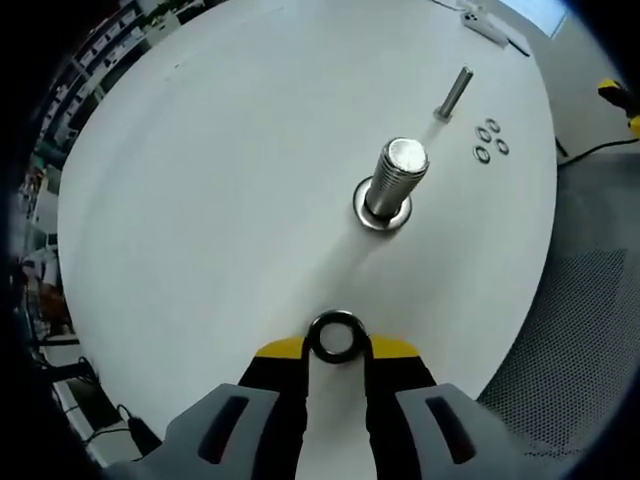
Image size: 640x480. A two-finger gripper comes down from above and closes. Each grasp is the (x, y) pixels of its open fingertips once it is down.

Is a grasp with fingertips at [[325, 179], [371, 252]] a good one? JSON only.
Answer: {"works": false, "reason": "misses"}

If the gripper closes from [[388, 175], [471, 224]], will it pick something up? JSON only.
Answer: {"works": false, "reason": "finger_hits_object"}

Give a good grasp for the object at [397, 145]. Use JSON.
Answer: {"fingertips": [[356, 164], [425, 206]]}

